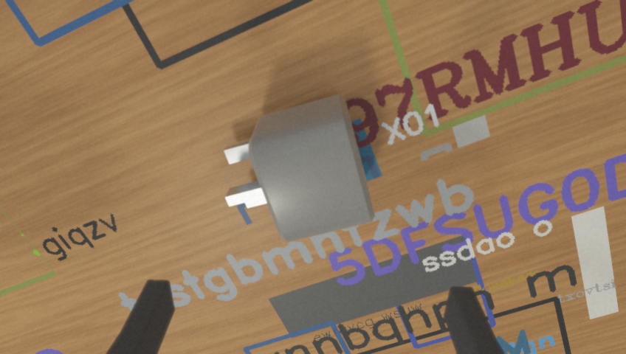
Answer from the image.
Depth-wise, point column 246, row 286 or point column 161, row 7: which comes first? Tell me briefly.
Point column 161, row 7, it seems.

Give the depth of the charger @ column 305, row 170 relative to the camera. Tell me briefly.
14.6 centimeters, roughly.

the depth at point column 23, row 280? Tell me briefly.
I'd say 21.9 centimeters.

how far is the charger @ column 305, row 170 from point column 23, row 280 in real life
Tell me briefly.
Around 17.6 centimeters, point to point.

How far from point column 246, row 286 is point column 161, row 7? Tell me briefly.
Around 13.8 centimeters.

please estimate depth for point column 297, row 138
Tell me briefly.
About 14.3 centimeters.

